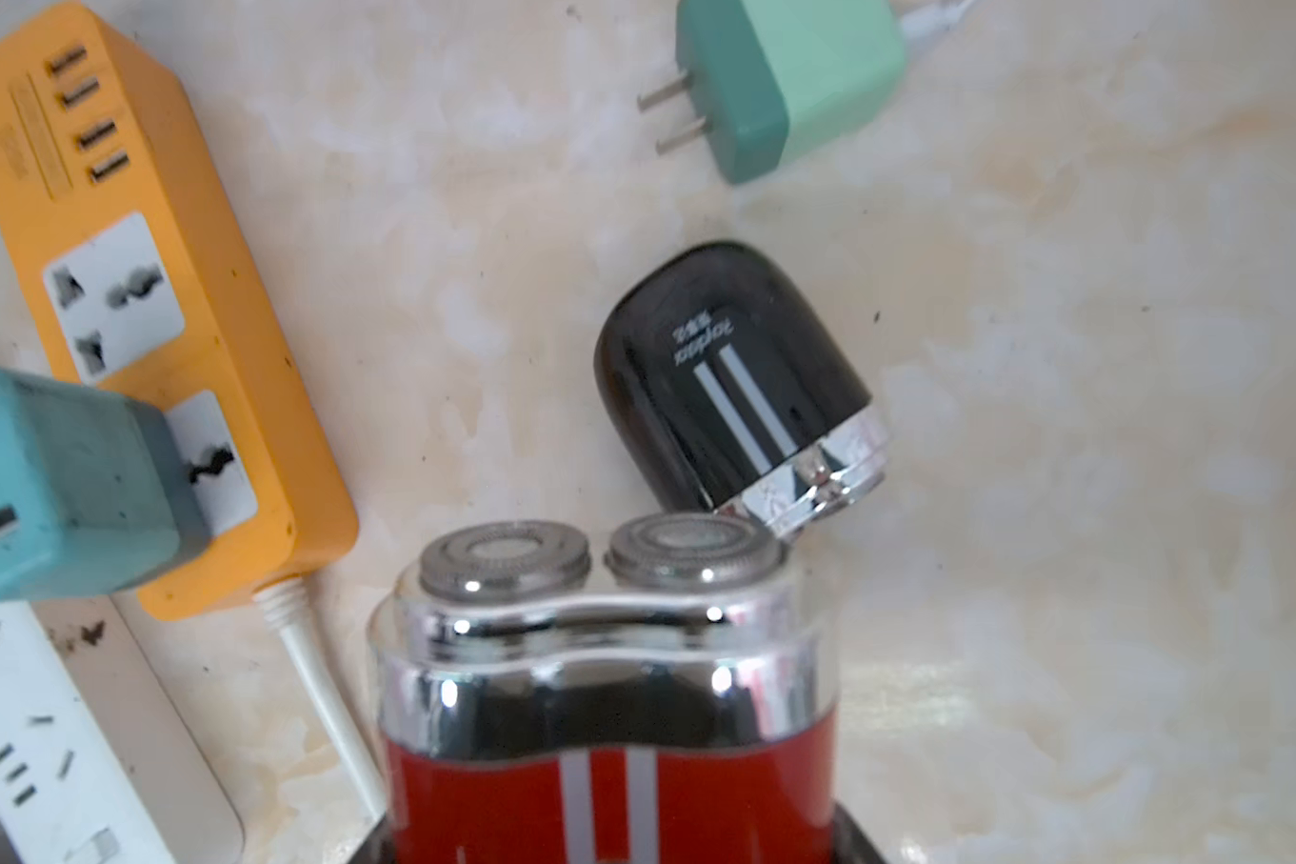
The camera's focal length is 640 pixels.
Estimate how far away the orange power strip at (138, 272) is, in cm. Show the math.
Real size ≈ 16.1 cm
Opposite edges: (39, 14), (260, 587)
Size in pixels = sqrt((260 - 39)^2 + (587 - 14)^2) = 614 px
Depth = focal length * real size / size in pixels = 640 * 16.1 / 614 = 16.8 cm
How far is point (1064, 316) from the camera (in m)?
0.172
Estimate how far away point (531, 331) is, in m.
0.190
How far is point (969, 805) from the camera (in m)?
0.173
